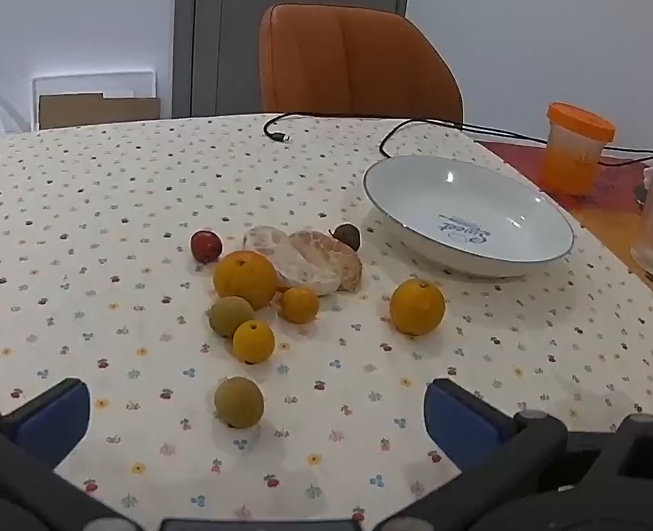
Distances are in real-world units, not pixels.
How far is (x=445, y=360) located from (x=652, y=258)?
1.103 ft

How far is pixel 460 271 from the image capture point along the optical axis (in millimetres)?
423

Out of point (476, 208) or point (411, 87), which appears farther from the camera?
point (411, 87)

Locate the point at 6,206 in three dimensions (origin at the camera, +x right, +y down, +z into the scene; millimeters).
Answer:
(-296, -56, 405)

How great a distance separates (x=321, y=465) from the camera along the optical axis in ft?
0.803

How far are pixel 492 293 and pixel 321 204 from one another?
18.1 centimetres

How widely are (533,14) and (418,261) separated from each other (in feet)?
3.760

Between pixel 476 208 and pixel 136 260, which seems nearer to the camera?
pixel 136 260

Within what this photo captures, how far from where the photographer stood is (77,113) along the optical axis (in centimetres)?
156.1

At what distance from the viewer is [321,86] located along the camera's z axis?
828 mm

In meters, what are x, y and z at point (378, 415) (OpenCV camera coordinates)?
(0.030, 0.083, 0.276)

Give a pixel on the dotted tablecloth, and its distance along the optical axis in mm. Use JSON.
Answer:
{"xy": [6, 244], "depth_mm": 357}

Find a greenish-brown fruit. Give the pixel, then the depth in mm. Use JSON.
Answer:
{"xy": [240, 401], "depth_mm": 251}

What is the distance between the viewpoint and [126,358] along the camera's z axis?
0.931 feet

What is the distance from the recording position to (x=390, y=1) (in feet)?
5.836

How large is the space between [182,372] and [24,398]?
0.095 meters

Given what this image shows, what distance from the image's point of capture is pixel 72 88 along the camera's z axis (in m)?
1.548

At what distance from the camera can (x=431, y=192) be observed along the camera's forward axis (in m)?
0.519

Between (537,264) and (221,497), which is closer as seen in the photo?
(221,497)
